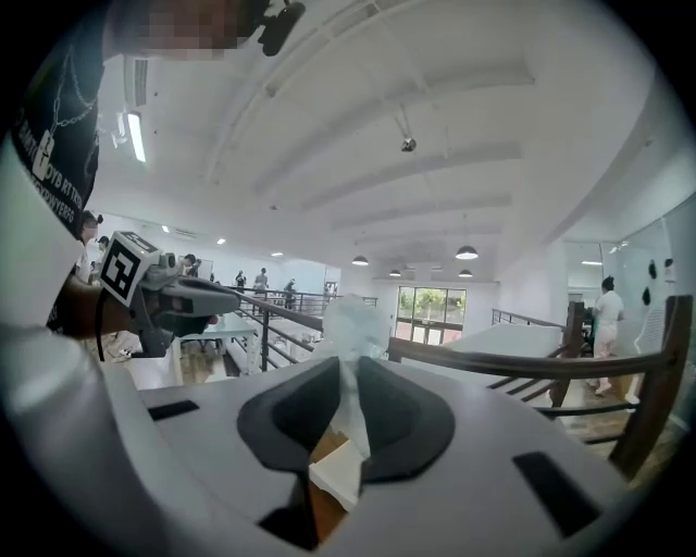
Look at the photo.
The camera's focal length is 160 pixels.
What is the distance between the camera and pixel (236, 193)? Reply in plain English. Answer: It's about 12.7 ft away.
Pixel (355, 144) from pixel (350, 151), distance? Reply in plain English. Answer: Close to 0.7 ft.
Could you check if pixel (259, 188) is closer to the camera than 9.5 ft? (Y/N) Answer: N.
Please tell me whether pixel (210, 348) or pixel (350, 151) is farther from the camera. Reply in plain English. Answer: Pixel (350, 151) is farther.
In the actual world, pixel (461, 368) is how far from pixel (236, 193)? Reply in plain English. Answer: That's roughly 18.7 ft.
